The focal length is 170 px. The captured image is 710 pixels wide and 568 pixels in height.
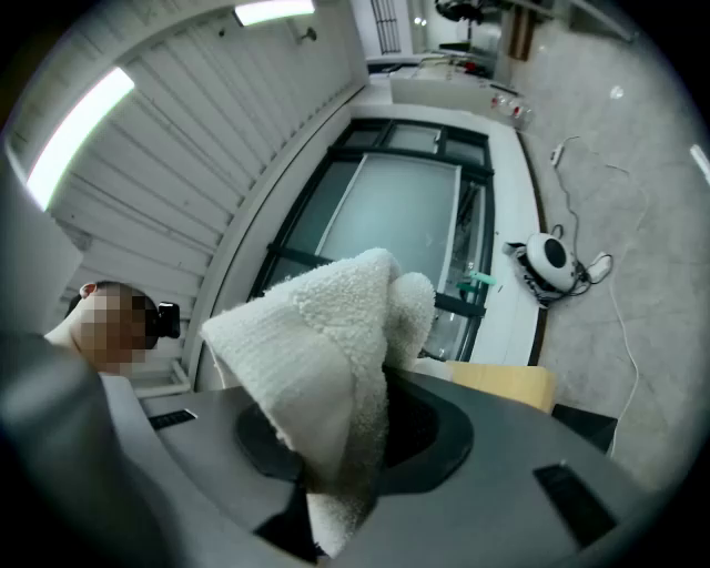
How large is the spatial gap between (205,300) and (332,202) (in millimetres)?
1721

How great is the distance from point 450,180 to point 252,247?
220.3 cm

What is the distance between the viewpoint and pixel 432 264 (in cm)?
135.3

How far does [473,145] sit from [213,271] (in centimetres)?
318.4

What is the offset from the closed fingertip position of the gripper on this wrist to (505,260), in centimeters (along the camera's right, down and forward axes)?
(113.0, -22.9, 90.2)

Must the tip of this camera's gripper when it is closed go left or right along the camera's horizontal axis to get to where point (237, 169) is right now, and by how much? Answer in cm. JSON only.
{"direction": "left", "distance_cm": 114.0}

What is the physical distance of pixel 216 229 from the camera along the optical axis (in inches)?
54.30

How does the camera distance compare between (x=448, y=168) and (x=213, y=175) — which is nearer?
(x=213, y=175)

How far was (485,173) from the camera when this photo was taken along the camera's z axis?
1306 mm

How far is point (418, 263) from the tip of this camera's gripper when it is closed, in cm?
140.8

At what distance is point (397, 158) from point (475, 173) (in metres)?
0.860

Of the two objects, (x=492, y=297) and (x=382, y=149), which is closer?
(x=492, y=297)

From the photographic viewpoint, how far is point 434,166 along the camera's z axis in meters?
1.456

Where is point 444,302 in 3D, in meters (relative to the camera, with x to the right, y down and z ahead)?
(0.692, 0.147, 1.219)

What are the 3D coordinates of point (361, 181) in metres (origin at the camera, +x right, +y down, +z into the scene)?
(0.058, -1.097, 1.636)

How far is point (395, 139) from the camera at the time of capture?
5.164 ft

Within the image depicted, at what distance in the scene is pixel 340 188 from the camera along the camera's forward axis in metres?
1.769

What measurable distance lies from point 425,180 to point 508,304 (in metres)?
1.353

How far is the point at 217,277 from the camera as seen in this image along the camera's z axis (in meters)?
1.444

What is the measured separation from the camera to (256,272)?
182.1 cm

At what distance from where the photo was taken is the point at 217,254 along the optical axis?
1441mm

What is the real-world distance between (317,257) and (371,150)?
4.529 ft

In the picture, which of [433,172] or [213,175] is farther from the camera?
[433,172]

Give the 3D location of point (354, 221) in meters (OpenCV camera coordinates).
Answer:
(-0.012, -0.612, 1.589)
